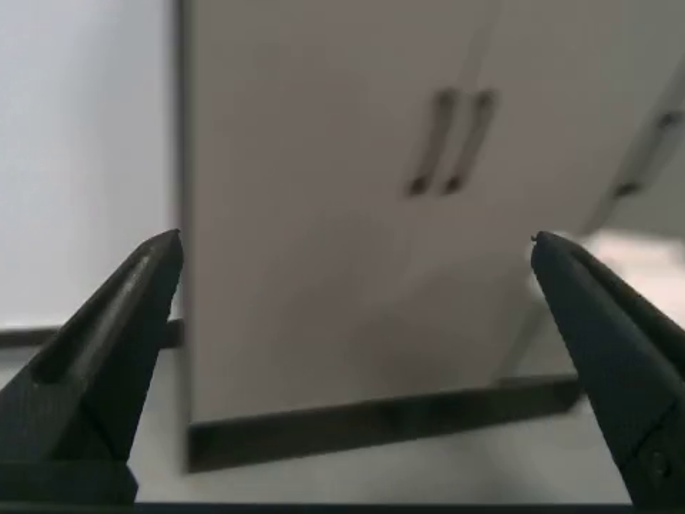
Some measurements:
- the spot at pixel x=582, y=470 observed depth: 742 mm
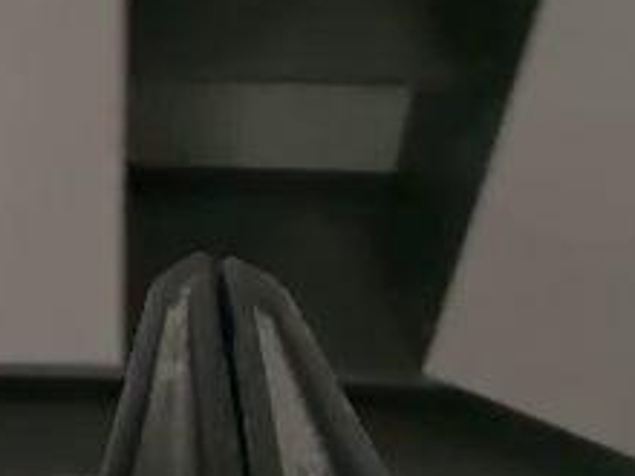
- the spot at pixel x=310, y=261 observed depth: 667 mm
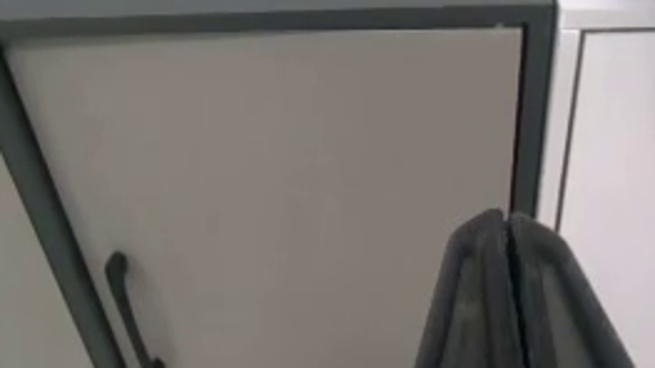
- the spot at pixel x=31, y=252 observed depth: 365 mm
